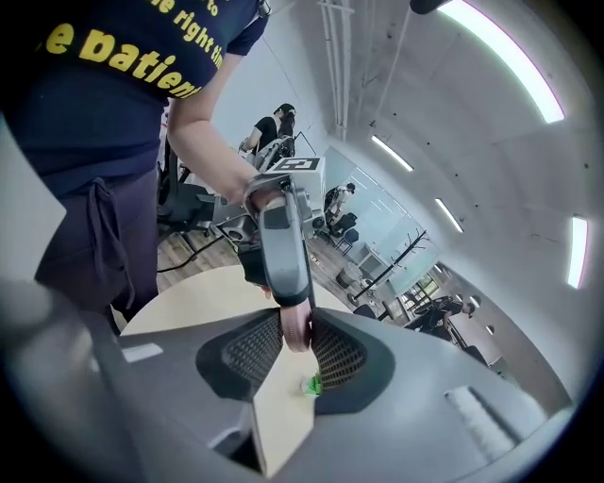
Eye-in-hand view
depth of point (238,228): 157 millimeters
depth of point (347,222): 3837 millimeters
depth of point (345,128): 3069 millimeters
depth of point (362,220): 4220 millimeters
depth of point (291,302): 84 millimeters
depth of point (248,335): 67 millimeters
